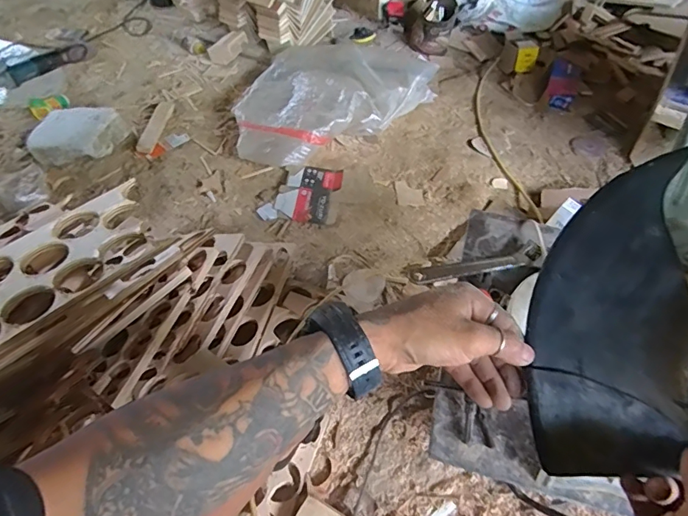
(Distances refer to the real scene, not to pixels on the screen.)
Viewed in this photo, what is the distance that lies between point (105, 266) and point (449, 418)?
0.46 m

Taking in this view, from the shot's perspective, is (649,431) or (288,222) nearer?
(649,431)

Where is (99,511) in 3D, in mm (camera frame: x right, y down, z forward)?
(-131, 136, 247)

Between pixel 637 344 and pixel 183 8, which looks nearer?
pixel 637 344

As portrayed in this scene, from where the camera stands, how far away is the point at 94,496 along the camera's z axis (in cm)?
24.7

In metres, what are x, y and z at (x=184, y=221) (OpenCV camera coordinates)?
(-0.415, -0.094, 1.199)

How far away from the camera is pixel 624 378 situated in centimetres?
32.3

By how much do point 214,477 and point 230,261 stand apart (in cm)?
76.1

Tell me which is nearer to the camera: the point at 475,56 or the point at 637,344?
the point at 637,344

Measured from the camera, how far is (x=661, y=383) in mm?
313

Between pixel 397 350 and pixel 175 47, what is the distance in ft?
6.26

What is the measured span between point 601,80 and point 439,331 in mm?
1773

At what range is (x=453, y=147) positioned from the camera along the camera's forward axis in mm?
1424

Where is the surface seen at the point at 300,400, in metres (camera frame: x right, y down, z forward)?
(-0.029, 0.093, 0.304)

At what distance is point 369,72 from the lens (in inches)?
56.50

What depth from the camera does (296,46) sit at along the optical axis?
1.62m

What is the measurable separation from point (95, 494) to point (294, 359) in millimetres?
132

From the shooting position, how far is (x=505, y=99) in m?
1.62

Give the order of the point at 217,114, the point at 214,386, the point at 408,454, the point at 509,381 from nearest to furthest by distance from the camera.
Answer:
the point at 214,386
the point at 509,381
the point at 408,454
the point at 217,114

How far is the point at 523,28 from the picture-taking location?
1940mm

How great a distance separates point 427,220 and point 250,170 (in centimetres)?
52.9

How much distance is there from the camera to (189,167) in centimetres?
133.1

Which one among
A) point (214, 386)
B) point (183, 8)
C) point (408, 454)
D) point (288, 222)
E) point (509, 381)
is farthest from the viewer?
point (183, 8)
